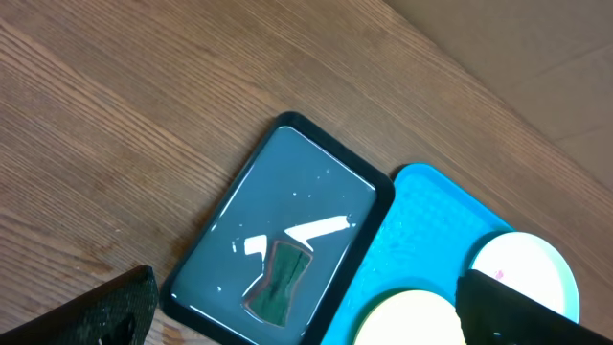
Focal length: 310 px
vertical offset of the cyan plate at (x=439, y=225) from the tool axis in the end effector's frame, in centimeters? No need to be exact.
Move 21 centimeters down.
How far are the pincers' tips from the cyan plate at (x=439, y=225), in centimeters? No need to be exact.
Close to 42 centimeters.
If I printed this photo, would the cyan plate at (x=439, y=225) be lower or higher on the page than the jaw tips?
In the photo, the cyan plate at (x=439, y=225) appears higher than the jaw tips.
